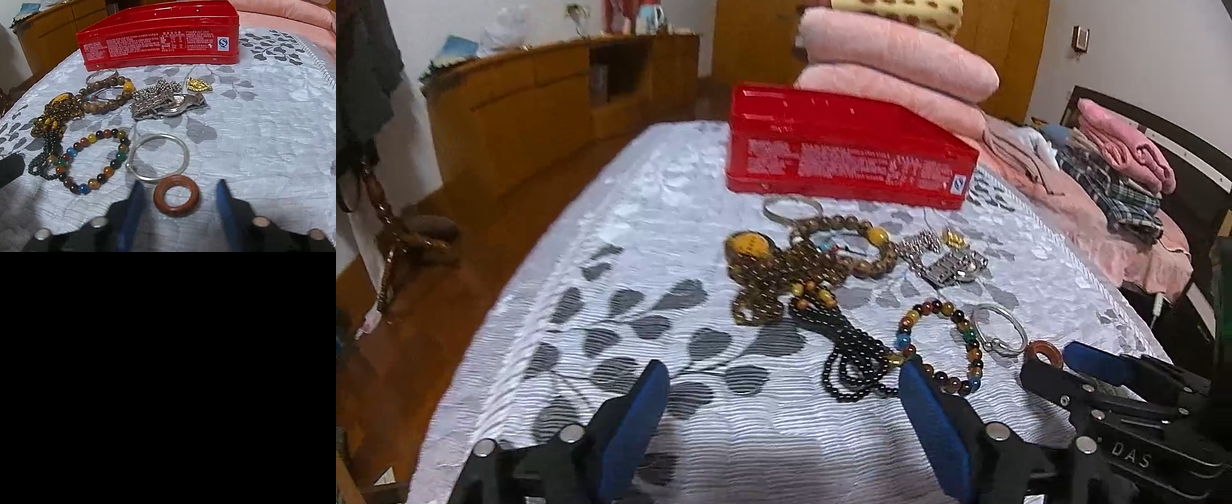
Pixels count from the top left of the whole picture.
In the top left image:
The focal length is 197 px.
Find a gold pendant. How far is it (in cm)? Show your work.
Pixel: (198, 85)
Opposite edges: (186, 83), (212, 88)
Apparent span = sqrt((212 - 186)^2 + (88 - 83)^2) = 26 px
Physical span ≈ 2.9 cm
Depth = focal length * physical span / apparent span = 197 * 2.9 / 26 = 22.0 cm
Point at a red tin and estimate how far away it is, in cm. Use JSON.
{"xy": [159, 36], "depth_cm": 23.3}
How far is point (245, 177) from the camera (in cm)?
12.7
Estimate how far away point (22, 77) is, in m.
1.36
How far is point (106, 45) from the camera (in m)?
0.25
